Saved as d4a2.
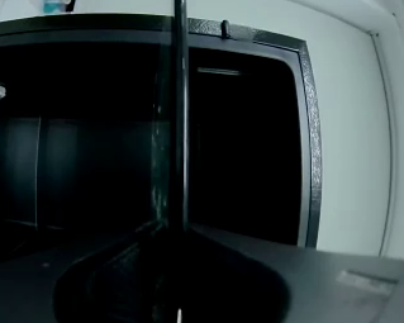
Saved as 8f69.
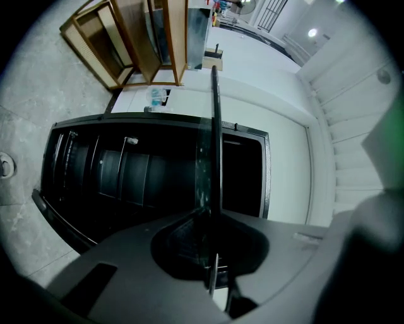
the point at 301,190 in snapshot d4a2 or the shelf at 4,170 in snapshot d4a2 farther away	shelf at 4,170 in snapshot d4a2
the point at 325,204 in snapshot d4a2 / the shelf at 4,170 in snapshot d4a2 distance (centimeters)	131
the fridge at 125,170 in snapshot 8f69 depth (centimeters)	43
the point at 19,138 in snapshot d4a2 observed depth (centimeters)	33
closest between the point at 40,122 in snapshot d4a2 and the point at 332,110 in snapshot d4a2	point at 40,122 in snapshot d4a2
